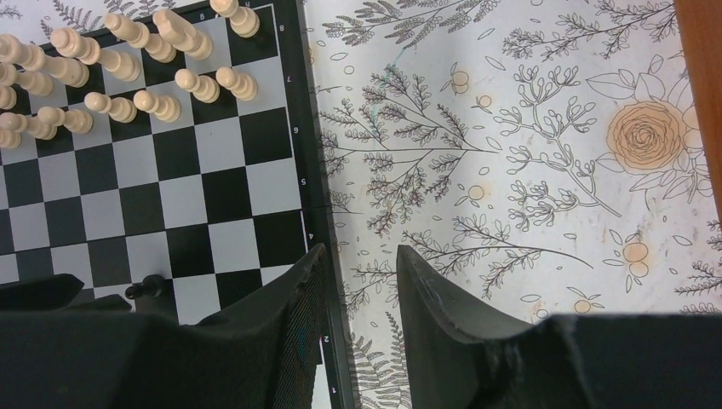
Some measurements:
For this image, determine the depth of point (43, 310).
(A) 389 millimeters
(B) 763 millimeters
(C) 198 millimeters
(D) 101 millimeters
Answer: (C) 198 millimeters
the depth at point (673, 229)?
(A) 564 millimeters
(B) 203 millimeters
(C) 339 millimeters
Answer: (B) 203 millimeters
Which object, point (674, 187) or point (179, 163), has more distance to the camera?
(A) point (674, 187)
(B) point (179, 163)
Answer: (B) point (179, 163)
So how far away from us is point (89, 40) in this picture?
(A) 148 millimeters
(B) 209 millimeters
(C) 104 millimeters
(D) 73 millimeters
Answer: (B) 209 millimeters
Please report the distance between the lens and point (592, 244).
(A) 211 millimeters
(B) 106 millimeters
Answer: (A) 211 millimeters
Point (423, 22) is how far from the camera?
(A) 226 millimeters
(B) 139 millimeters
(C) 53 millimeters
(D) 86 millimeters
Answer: (A) 226 millimeters
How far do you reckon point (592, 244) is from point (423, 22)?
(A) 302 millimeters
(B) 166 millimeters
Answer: (B) 166 millimeters
